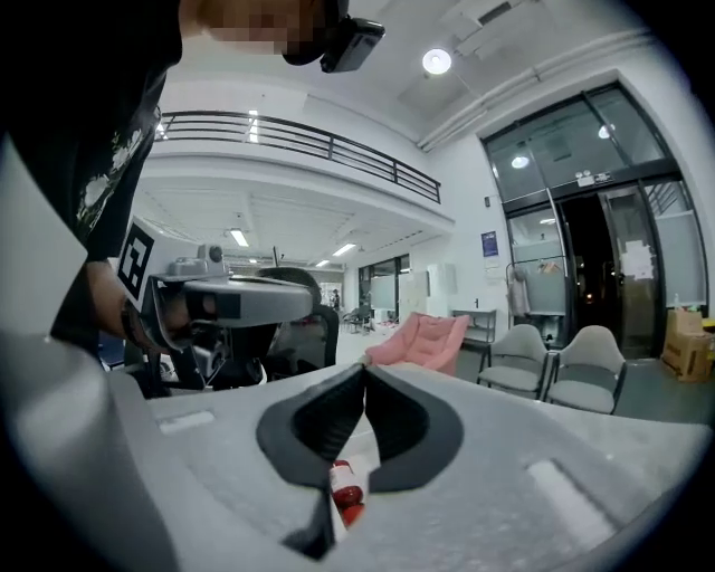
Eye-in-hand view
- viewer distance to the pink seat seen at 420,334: 1.58 meters
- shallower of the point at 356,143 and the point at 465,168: the point at 356,143
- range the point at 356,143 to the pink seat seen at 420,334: 3.31 meters
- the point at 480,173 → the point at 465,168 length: 0.44 meters
